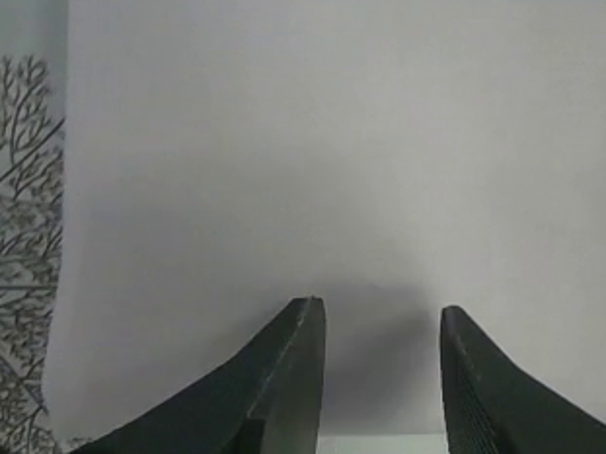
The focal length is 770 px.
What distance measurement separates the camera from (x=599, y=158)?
0.525ft

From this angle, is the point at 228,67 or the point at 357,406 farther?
the point at 357,406

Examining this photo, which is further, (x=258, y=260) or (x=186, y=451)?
(x=258, y=260)

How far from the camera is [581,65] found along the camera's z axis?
15.4cm

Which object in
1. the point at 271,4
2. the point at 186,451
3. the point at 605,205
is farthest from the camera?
the point at 605,205

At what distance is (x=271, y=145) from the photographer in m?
0.149

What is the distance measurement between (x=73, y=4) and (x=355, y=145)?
5.7 centimetres

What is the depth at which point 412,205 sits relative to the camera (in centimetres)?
15.7

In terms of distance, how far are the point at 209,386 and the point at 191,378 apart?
0.200ft

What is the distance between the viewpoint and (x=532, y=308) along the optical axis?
16.7cm

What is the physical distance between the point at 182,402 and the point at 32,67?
0.075 meters

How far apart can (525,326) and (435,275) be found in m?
0.025

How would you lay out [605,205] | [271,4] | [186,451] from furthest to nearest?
1. [605,205]
2. [271,4]
3. [186,451]

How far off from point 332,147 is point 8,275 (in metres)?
0.067

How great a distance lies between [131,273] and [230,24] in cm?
5.1

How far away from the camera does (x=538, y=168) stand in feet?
0.521

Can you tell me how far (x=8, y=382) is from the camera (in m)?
0.158

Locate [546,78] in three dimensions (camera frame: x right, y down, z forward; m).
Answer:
(0.050, -0.031, 0.154)

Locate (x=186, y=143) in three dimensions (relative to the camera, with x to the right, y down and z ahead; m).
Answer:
(-0.022, -0.016, 0.147)

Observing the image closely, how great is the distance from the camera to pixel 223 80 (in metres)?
0.145

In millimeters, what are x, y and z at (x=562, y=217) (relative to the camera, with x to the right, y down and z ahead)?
(57, -2, 163)

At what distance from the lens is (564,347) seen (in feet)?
0.561

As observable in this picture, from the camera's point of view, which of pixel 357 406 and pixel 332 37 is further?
pixel 357 406
